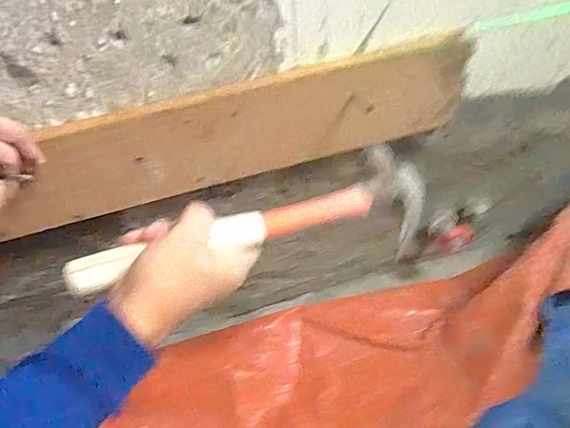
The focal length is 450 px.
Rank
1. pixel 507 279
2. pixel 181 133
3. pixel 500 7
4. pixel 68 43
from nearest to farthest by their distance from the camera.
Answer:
pixel 68 43
pixel 181 133
pixel 500 7
pixel 507 279

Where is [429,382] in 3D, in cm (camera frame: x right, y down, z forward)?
(18.2, 21.5, 57.7)

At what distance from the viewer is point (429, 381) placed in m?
0.579

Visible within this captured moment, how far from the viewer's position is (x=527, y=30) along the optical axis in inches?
20.38

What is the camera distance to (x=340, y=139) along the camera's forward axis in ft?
1.640

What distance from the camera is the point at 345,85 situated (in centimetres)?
46.2

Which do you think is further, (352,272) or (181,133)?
(352,272)

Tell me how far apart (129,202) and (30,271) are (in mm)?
167

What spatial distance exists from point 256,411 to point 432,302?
0.297 metres

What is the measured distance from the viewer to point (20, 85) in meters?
0.376

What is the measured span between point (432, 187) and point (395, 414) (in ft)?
0.972

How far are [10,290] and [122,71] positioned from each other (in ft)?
1.008

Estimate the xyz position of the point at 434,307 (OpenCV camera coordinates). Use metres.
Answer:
(0.215, 0.136, 0.666)

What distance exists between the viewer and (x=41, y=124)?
40.2 cm

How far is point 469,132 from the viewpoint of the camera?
0.586 metres

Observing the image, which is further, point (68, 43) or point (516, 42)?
point (516, 42)

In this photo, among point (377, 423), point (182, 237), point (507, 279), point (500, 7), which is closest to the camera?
point (182, 237)

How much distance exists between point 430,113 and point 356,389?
351 mm

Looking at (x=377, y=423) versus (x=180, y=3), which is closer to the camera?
(x=180, y=3)

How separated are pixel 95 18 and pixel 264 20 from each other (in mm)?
145

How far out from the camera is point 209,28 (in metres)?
0.404

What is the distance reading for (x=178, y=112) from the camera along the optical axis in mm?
419

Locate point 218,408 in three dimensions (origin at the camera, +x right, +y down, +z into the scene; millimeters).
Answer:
(-85, 248, 561)
